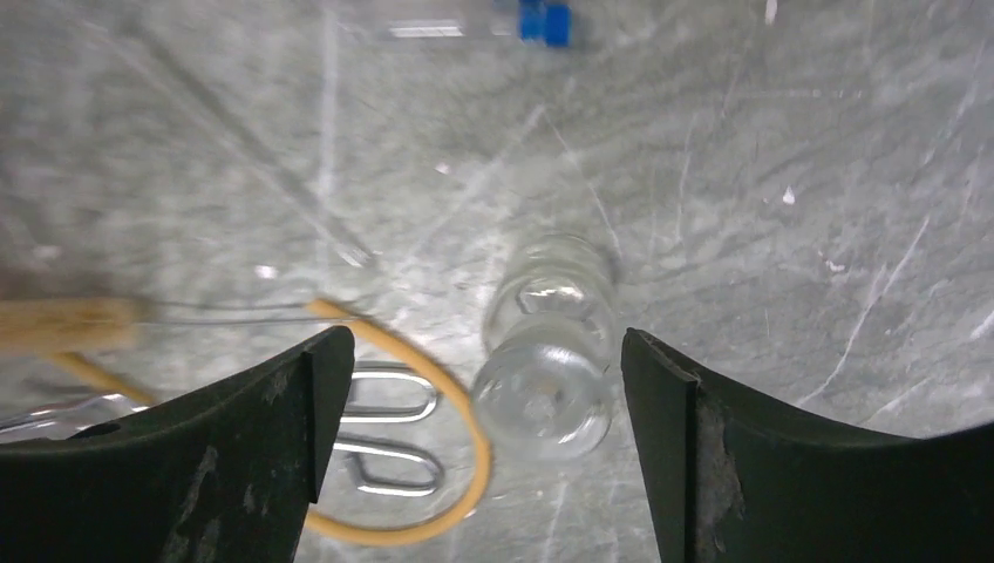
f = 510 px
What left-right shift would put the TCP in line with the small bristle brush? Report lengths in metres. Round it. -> About 0.22 m to the left.
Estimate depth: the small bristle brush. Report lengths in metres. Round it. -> It's about 0.24 m away.
